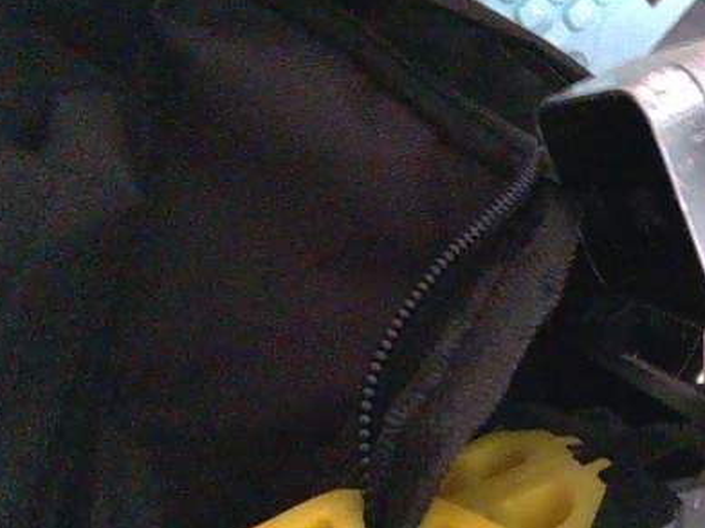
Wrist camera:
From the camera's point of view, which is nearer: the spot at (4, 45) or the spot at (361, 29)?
the spot at (4, 45)
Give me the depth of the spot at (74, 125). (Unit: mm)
approx. 199 mm
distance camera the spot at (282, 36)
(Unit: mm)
approx. 237 mm
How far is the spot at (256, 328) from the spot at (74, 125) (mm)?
approx. 78 mm
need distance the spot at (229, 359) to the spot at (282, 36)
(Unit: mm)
approx. 107 mm
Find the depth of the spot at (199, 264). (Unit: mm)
approx. 215 mm
